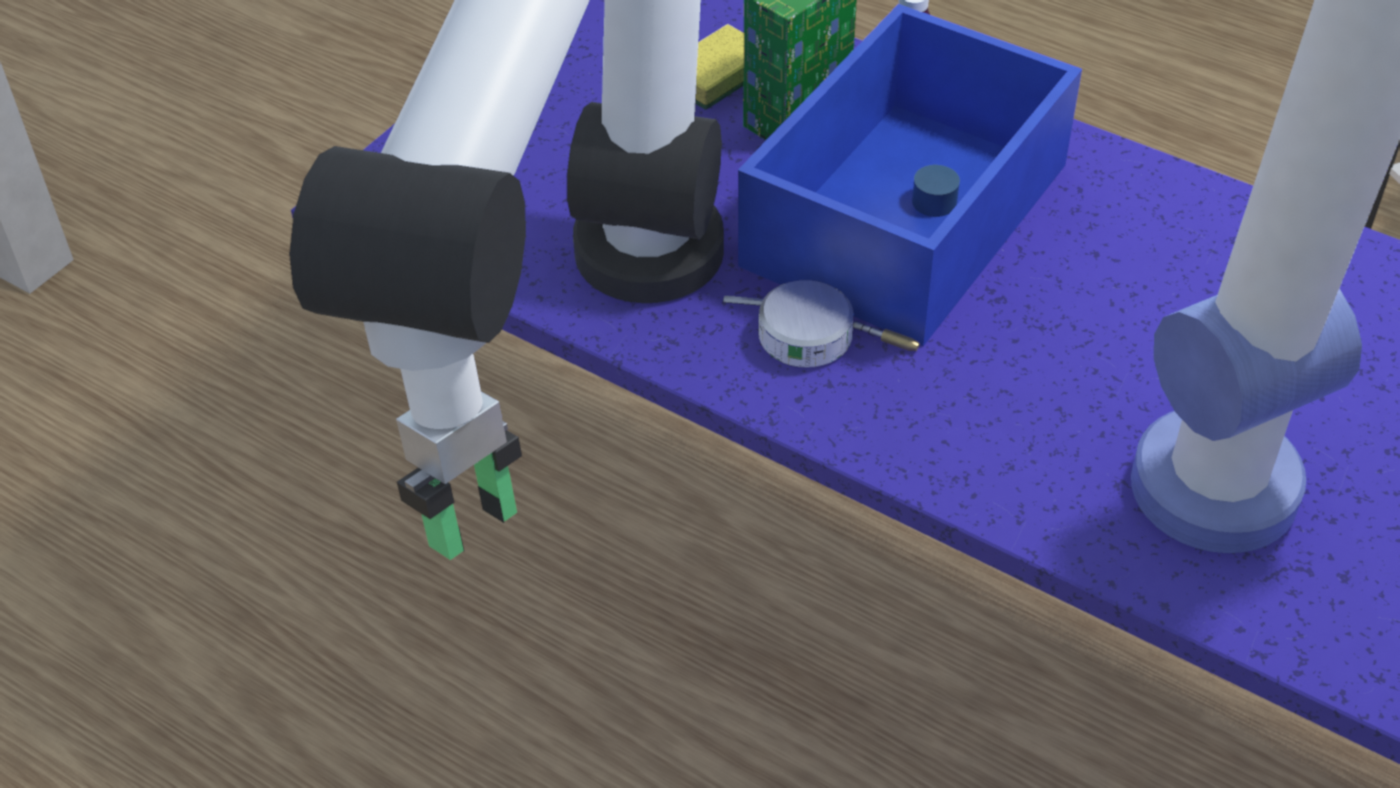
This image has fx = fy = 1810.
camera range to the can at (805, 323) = 1.62 m
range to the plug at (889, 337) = 1.64 m
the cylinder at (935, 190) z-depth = 1.75 m
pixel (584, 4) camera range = 1.28 m
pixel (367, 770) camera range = 2.16 m
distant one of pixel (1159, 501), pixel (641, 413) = pixel (641, 413)
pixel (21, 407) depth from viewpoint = 2.57 m
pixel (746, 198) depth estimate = 1.66 m
